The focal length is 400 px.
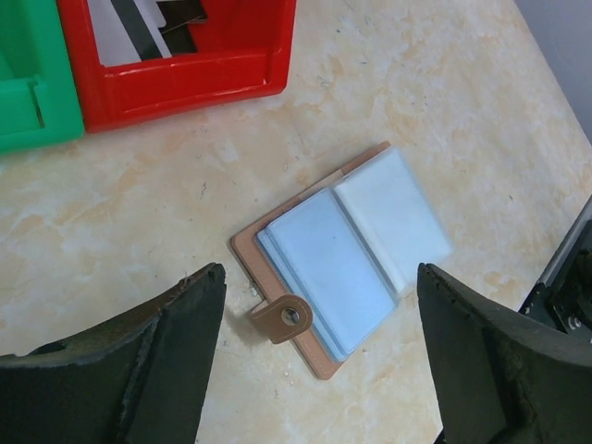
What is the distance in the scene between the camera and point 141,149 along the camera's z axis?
226 mm

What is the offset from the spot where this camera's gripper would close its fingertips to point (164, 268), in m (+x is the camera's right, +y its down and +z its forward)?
(-0.078, 0.005, 0.066)

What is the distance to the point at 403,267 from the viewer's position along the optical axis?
0.286 meters

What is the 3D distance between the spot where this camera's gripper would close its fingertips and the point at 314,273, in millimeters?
100

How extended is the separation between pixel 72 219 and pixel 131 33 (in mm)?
110

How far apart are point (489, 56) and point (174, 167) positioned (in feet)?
1.409

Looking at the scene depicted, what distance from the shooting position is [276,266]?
0.241 metres

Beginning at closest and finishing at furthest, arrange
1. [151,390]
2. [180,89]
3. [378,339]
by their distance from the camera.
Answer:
[151,390]
[180,89]
[378,339]

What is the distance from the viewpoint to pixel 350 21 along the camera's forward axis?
352 millimetres

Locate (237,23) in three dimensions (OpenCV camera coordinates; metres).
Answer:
(-0.036, -0.122, 0.247)

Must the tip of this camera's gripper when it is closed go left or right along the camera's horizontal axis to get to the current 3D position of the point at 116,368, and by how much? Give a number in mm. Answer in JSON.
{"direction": "left", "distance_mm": 42}

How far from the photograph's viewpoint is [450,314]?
0.109 meters

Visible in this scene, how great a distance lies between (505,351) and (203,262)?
177 mm

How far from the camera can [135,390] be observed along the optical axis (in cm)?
8.1

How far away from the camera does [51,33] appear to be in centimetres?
15.6

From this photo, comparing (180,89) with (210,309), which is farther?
(180,89)

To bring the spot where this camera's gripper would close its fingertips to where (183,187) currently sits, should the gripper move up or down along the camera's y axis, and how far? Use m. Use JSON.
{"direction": "up", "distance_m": 0.039}

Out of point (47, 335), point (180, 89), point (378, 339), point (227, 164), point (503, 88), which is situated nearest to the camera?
point (47, 335)

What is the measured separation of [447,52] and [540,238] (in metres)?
0.230

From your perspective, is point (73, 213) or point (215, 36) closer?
point (73, 213)

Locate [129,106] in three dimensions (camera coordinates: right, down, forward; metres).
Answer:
(-0.079, -0.055, 0.193)

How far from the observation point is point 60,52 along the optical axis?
0.528 ft

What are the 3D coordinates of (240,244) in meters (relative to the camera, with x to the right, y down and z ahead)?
(-0.032, 0.013, 0.237)

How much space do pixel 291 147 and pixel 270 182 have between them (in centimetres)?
3.4

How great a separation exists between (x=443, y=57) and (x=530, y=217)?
200 mm

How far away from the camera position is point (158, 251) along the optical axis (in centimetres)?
21.6

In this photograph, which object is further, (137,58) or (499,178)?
(499,178)
